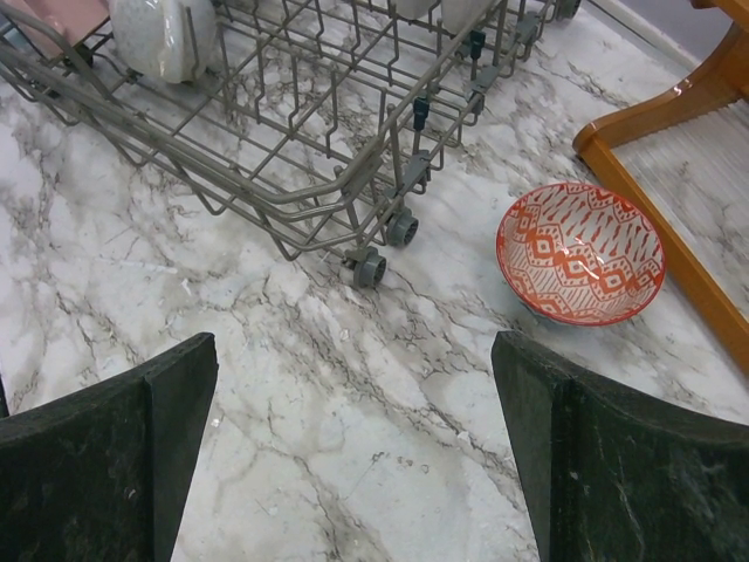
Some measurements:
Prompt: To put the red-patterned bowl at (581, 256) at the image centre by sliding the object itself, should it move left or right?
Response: left

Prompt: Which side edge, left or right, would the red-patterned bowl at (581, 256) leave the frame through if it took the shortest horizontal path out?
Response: right

